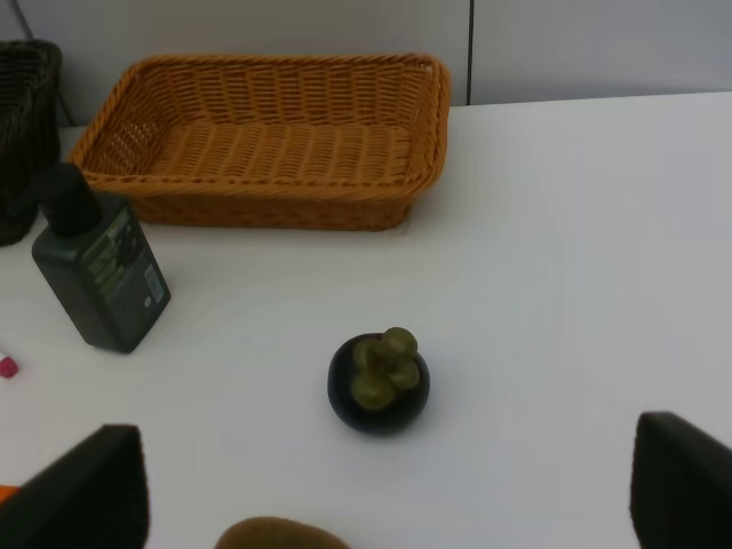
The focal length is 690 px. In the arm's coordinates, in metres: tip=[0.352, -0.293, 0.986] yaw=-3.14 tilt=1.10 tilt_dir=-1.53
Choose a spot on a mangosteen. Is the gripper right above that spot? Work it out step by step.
Mangosteen: at (378, 381)
Going straight down, the gripper lands: below the picture
Gap right in the picture ≈ -0.012 m
Gap up in the picture ≈ 0.163 m
Picture right, in the arm's axes = (cos(yaw), sin(yaw)) = (cos(-3.14), sin(-3.14)) = (-1.000, -0.002)
Picture up, in the arm's axes = (-sin(yaw), cos(yaw)) = (0.002, -1.000)
Move = gap right × picture right + gap up × picture up = -0.012 × (-1.000, -0.002) + 0.163 × (0.002, -1.000) = (0.012, -0.163) m
New position = tip + move = (0.352, -0.293) + (0.012, -0.163) = (0.364, -0.456) m
Distance to move = √(0.012² + (-0.163)²) = 0.163 m
Lined up (within 0.02 m)? 0.163 ≥ 0.02, so no
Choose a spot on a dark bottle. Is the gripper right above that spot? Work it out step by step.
Dark bottle: at (101, 267)
Going straight down, the gripper lands: below the picture
Gap right in the picture ≈ -0.186 m
Gap up in the picture ≈ 0.239 m
Picture right, in the arm's axes = (cos(yaw), sin(yaw)) = (cos(-3.14), sin(-3.14)) = (-1.000, -0.002)
Picture up, in the arm's axes = (-sin(yaw), cos(yaw)) = (0.002, -1.000)
Move = gap right × picture right + gap up × picture up = -0.186 × (-1.000, -0.002) + 0.239 × (0.002, -1.000) = (0.186, -0.239) m
New position = tip + move = (0.352, -0.293) + (0.186, -0.239) = (0.538, -0.532) m
Distance to move = √(0.186² + (-0.239)²) = 0.303 m
Lined up (within 0.02 m)? 0.303 ≥ 0.02, so no
